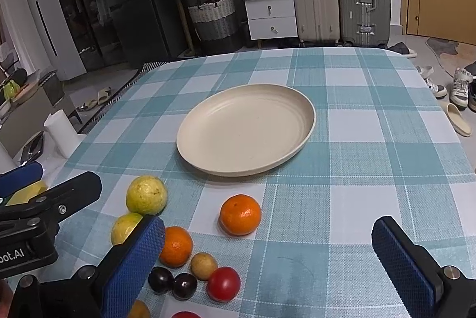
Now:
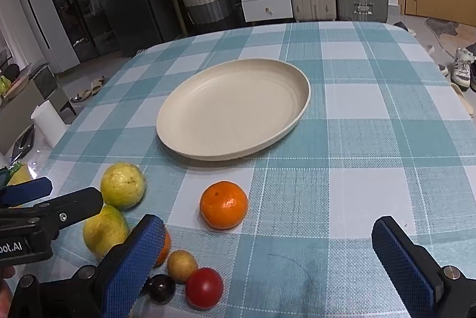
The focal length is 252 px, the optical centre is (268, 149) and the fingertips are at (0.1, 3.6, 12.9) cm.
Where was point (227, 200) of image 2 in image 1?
[245, 211]
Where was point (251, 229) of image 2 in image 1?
[264, 236]
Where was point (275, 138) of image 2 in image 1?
[284, 158]
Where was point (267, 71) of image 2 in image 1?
[276, 96]
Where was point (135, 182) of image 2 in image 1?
[160, 193]
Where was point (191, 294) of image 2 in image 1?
[213, 290]
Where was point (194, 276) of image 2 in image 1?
[216, 274]
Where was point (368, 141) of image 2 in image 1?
[365, 162]
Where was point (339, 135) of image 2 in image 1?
[340, 156]
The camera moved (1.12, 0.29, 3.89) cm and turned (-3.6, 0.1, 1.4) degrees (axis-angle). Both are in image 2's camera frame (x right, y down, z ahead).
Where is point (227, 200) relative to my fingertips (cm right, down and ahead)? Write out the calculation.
In image 1: (245, 211)
Lens distortion: small
Corrected for the turn = (245, 211) rotated by (3.6, -0.1, -1.4) degrees = (246, 195)
Parallax in x = 246 - 227 = 19 px
Pixels from centre = 246 - 268 = -22 px
Depth = (focal length · move right - pixels from centre · move ahead) / parallax = (252 · 1.12 - (-22) · 3.89) / 19 = (282.24 - (-85.58)) / 19 = 367.82 / 19 = 19.4 cm
Right of the camera = (x - centre x) · depth / focal length = (227 - 268) · 19.4 / 252 = -3.2 cm
Down from the camera = (y - centre y) · depth / focal length = (200 - 149) · 19.4 / 252 = 3.9 cm
From the fingertips = (right, down, depth) - fingertips = (-3.2, 3.9, 19.4) - (0.1, 3.6, 12.9) = (-3.3, 0.3, 6.5) cm
Between the fingers? no
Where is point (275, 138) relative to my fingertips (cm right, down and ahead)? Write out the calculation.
In image 1: (284, 158)
Lens distortion: small
Corrected for the turn = (284, 158) rotated by (3.6, -0.1, -1.4) degrees = (284, 142)
Parallax in x = 284 - 275 = 9 px, too small to triangulate
Estimated depth ≈ 24.1 cm
Right of the camera = (x - centre x) · depth / focal length = (275 - 268) · 24.1 / 252 = 0.7 cm
Down from the camera = (y - centre y) · depth / focal length = (138 - 149) · 24.1 / 252 = -1.1 cm
From the fingertips = (right, down, depth) - fingertips = (0.7, -1.1, 24.1) - (0.1, 3.6, 12.9) = (0.6, -4.7, 11.2) cm
Between the fingers? no
